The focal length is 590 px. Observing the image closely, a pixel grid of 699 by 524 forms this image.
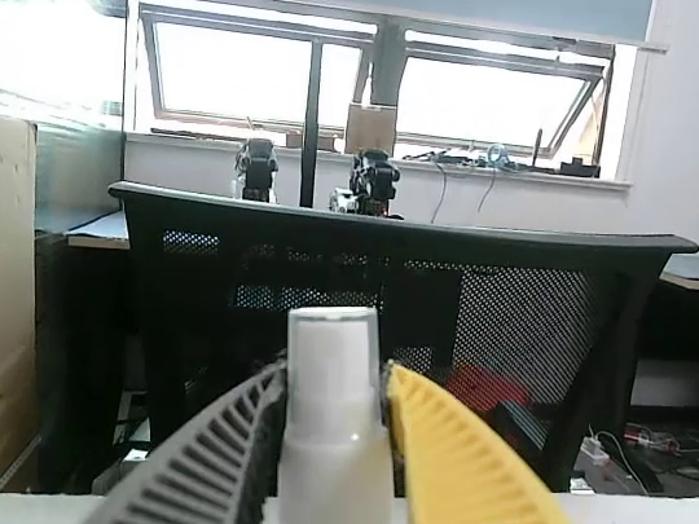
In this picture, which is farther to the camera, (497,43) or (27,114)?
(497,43)

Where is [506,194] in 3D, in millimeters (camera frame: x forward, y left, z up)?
(2200, -586, 251)

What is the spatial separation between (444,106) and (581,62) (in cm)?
53.3

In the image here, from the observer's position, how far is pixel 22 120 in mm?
1092

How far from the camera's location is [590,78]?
7.346ft

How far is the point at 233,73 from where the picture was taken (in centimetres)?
210.6

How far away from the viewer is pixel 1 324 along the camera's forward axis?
3.499 feet

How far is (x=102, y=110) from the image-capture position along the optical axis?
1721 mm

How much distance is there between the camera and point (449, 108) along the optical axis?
2232 millimetres

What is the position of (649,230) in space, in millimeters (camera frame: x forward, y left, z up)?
(2266, -1141, 119)

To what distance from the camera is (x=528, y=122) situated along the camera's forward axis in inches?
89.59

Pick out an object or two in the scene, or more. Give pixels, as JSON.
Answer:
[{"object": "black mesh chair", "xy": [521, 320]}]

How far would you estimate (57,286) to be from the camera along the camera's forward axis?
1373 mm

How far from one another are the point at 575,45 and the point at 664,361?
122.9 cm

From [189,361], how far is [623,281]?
14.98 inches

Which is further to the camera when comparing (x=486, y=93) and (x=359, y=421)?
(x=486, y=93)

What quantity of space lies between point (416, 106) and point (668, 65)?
0.92 metres

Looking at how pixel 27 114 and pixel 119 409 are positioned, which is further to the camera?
pixel 119 409
